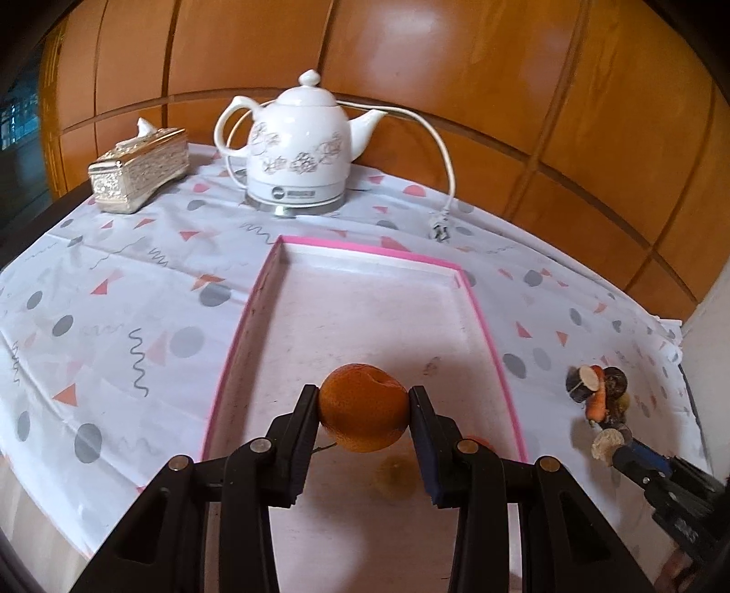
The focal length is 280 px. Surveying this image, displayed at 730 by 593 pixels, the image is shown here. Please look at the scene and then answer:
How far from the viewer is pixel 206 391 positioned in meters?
0.166

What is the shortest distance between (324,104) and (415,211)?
219 millimetres

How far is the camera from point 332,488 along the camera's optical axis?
0.139 metres

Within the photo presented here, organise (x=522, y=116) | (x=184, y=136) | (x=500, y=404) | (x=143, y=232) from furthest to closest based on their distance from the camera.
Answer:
(x=184, y=136), (x=522, y=116), (x=143, y=232), (x=500, y=404)

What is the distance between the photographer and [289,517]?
0.122 meters

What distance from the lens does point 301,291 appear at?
0.244m

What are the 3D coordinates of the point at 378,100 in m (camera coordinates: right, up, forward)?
(0.025, 0.351, 0.352)

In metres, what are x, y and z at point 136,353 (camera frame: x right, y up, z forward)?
(-0.179, -0.028, 0.167)

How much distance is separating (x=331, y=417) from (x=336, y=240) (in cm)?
22.5

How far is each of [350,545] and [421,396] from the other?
9.8cm

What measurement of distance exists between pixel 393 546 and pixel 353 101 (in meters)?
0.546

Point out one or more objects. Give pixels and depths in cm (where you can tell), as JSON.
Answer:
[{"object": "patterned white cloth", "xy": [114, 319]}, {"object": "pink-rimmed white tray", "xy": [484, 319]}, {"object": "gold tissue box", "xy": [139, 169]}, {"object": "white electric kettle", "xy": [304, 151], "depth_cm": 28.3}]

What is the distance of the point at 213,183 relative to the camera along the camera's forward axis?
379 mm

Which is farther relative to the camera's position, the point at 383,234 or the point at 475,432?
the point at 383,234

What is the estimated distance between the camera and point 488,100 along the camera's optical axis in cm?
30.6

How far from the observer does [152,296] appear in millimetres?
208

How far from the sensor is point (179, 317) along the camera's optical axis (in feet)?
0.659

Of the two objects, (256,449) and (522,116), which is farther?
(522,116)
